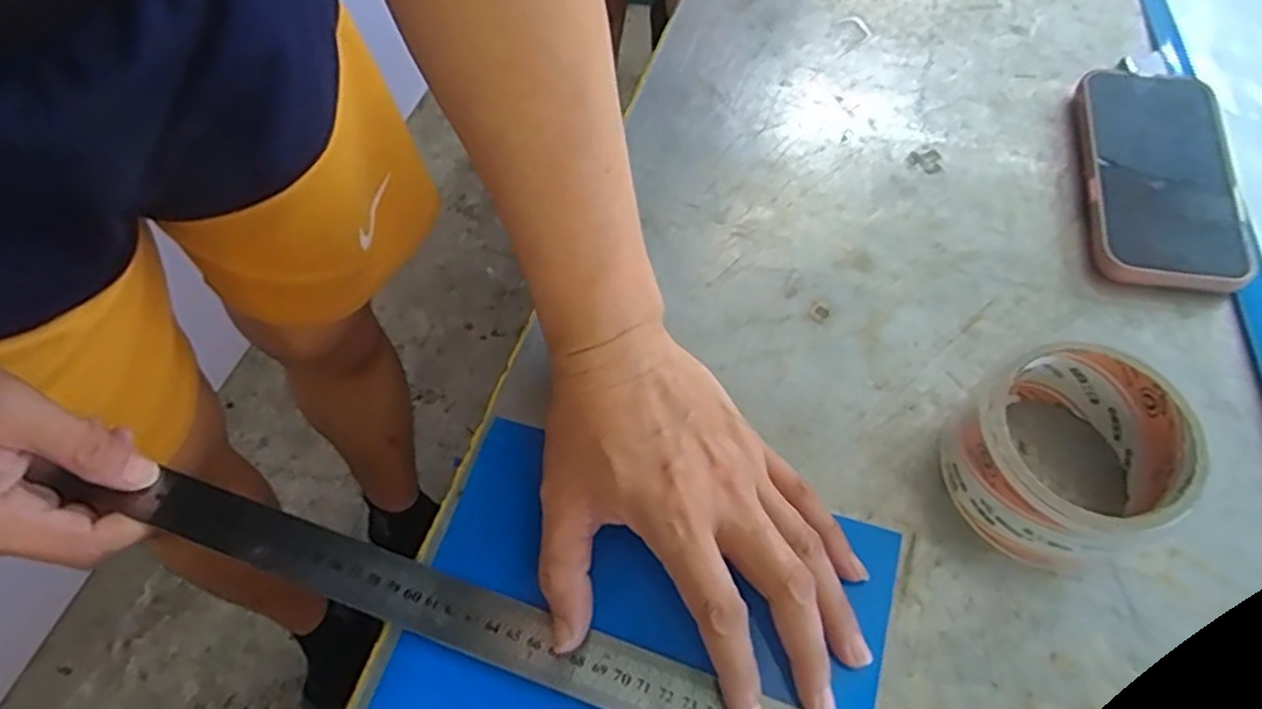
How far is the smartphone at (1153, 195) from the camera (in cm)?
42.8
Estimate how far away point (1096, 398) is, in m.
0.304
